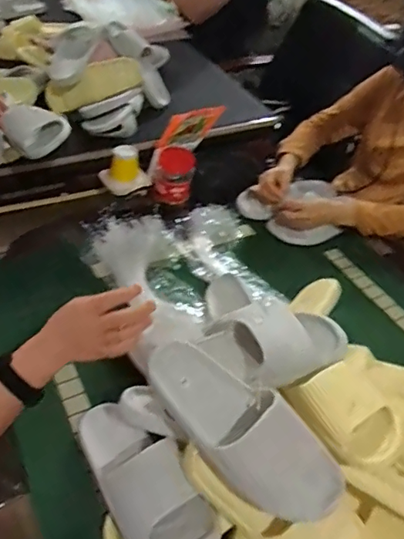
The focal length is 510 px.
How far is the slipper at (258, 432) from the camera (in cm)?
63.0
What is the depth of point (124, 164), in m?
1.19
